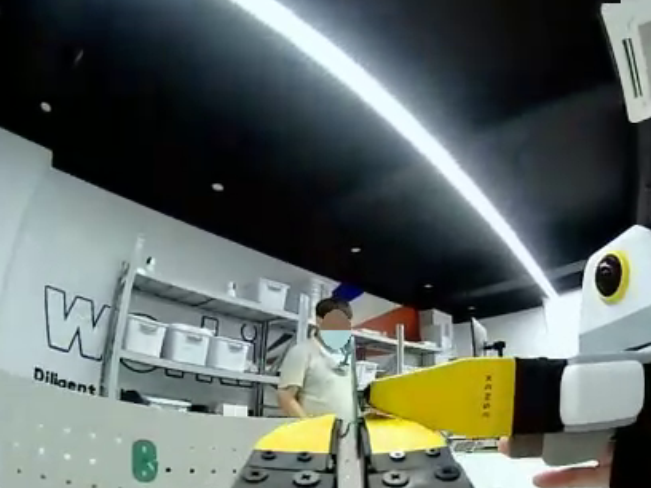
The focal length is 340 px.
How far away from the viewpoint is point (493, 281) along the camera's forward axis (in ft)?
14.06

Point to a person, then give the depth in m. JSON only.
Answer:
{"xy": [324, 377], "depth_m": 1.644}

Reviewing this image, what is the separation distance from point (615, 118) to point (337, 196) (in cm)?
240.4

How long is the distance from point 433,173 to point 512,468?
2.12m

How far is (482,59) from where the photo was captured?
1.60 metres

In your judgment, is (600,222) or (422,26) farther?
(600,222)

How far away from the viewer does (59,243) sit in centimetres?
210.0

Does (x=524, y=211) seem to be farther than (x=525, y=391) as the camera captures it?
Yes

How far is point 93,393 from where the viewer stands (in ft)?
6.43

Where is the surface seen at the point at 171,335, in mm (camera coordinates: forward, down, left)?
(2071, 612, 1058)

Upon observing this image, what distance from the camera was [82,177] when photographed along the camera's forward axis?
237.5 centimetres

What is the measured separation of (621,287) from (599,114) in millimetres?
2642

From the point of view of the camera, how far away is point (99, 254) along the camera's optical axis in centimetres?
234.8

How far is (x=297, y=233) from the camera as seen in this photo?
3276 mm

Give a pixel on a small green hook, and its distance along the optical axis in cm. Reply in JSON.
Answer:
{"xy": [145, 460], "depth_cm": 23.4}

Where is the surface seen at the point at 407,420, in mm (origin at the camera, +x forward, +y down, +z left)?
(96, 57, -26)

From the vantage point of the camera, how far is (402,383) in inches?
3.91

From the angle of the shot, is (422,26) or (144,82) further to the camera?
(144,82)

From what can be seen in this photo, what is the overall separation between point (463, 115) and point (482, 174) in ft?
2.20
